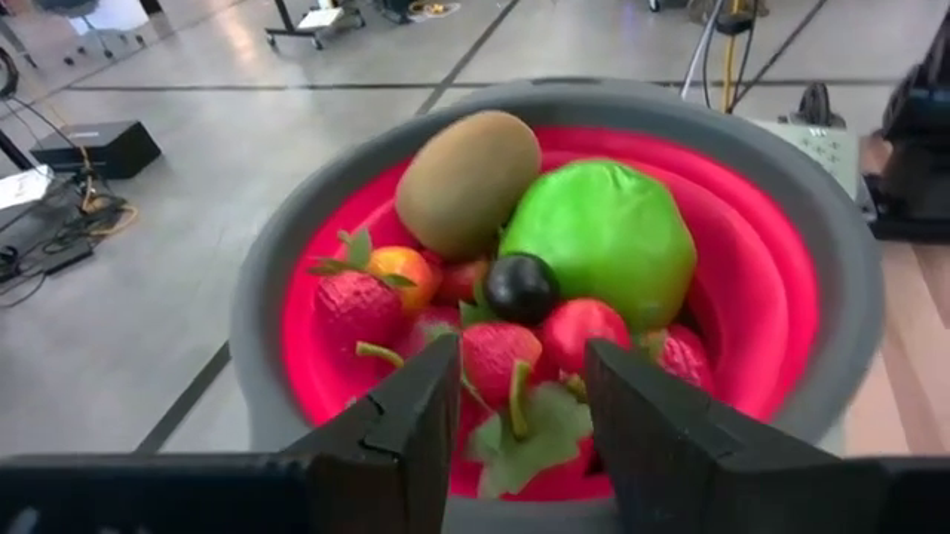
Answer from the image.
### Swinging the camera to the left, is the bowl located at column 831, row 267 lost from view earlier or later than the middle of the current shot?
earlier

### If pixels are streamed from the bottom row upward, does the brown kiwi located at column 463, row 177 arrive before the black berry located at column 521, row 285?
no

